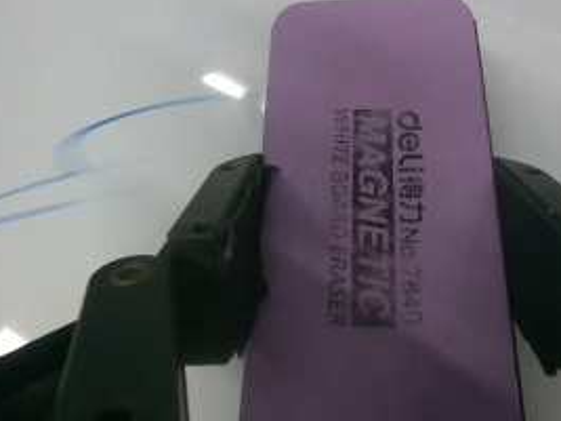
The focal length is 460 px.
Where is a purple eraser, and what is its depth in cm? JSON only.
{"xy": [381, 344], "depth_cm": 7.6}
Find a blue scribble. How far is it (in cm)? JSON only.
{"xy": [74, 165], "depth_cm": 13.6}
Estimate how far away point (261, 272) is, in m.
0.083
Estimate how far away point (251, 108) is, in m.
0.139
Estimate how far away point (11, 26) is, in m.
0.158
